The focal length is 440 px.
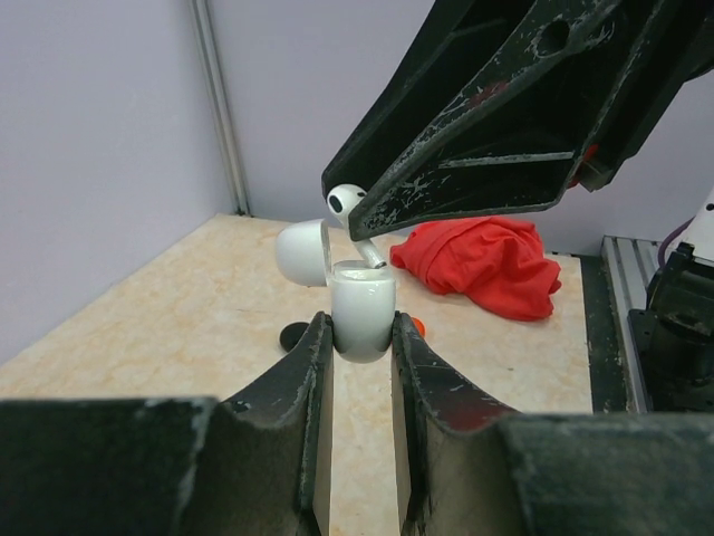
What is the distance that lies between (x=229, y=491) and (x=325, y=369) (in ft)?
0.219

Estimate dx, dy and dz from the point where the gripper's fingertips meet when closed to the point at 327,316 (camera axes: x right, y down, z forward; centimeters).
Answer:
(-1.3, -0.3, -0.4)

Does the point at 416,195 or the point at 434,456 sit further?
the point at 416,195

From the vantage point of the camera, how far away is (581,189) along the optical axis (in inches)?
28.32

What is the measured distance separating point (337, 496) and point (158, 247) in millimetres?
581

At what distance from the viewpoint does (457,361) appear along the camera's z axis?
52.2 cm

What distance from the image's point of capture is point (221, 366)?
53.5 centimetres

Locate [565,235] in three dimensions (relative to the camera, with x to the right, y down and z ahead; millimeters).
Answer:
(358, -59, 768)

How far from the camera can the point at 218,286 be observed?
68.7 cm

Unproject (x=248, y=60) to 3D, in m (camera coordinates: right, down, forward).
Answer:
(-0.212, -0.385, 0.803)

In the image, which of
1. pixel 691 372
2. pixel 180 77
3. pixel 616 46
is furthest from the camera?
pixel 180 77

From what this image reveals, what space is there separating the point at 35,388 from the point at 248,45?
2.099 ft

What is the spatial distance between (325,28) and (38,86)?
1.403ft

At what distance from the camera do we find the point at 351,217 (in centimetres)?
14.1

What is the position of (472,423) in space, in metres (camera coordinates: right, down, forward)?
(0.017, 0.024, 0.067)

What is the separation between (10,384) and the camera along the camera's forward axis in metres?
0.528

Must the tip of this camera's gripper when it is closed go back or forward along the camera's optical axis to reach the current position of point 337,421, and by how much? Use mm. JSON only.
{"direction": "forward", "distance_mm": 309}

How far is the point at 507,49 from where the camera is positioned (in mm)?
117

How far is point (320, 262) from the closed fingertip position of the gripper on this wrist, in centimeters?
3.1

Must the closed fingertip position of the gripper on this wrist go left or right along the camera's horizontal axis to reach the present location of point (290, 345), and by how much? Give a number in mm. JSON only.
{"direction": "left", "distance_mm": 91}

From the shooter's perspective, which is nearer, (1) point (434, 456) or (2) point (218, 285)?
(1) point (434, 456)

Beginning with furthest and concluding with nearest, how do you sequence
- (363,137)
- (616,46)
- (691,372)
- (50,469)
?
(691,372) → (363,137) → (616,46) → (50,469)

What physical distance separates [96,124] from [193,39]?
266mm

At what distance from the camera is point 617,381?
500mm

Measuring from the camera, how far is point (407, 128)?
14.6cm

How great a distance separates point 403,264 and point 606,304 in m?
0.299

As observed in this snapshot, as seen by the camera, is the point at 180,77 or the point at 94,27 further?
the point at 180,77
